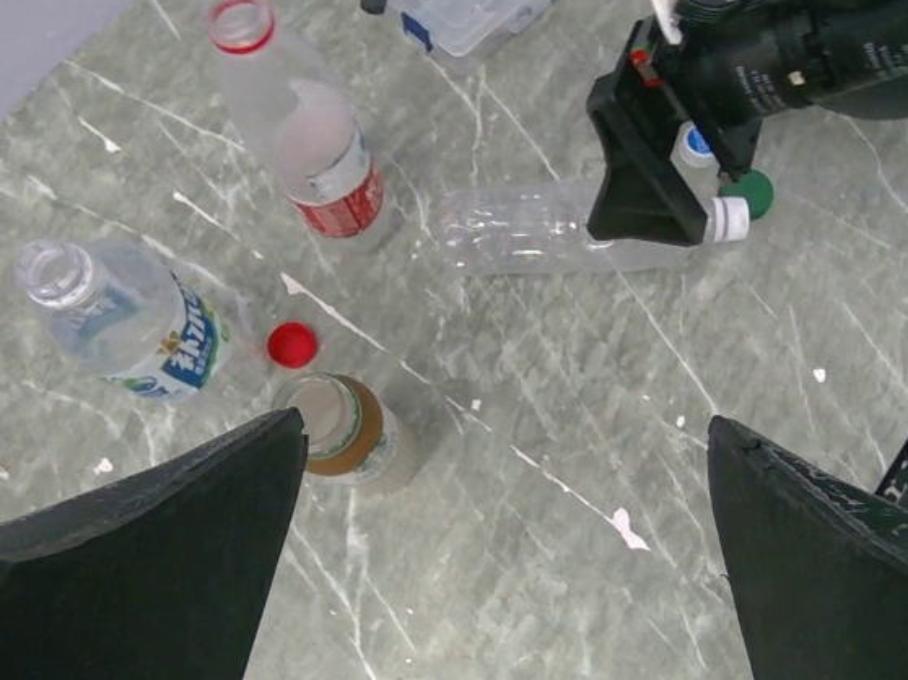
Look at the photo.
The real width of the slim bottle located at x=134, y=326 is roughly sixty-three millimetres.
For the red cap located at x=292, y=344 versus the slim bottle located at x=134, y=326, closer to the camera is the slim bottle.
